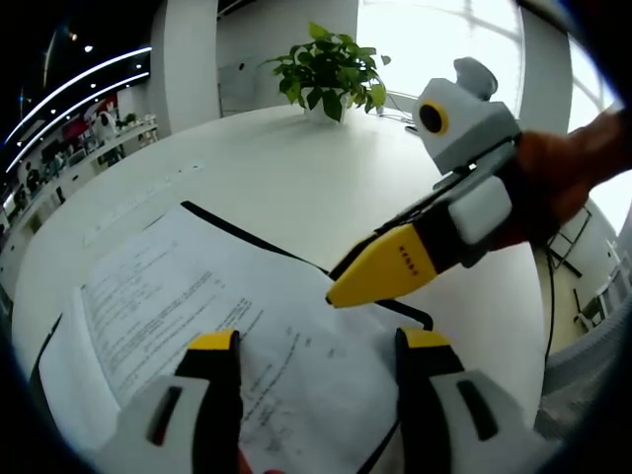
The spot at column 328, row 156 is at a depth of 37 centimetres.
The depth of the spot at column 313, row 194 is 26 centimetres.
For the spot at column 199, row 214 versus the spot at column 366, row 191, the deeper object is the spot at column 366, row 191.
